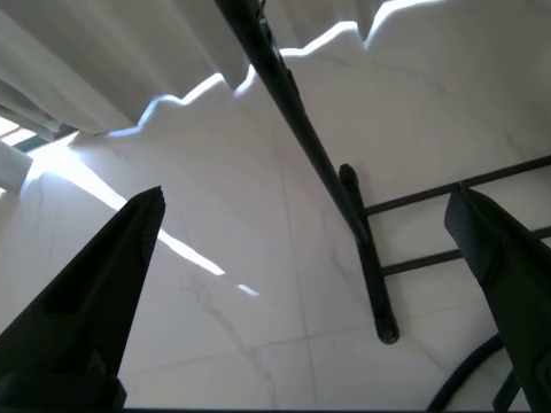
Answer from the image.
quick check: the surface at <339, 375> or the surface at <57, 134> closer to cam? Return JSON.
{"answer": "surface at <339, 375>"}
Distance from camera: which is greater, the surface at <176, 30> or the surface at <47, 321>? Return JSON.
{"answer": "surface at <176, 30>"}
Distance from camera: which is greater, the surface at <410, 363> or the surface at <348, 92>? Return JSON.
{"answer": "surface at <348, 92>"}
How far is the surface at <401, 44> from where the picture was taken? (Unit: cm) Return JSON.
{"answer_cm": 102.6}
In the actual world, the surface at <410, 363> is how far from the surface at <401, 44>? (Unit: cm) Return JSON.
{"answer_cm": 81.8}
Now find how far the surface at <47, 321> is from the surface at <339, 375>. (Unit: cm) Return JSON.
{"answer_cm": 70.6}
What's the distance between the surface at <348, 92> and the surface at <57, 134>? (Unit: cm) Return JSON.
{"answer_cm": 108.2}
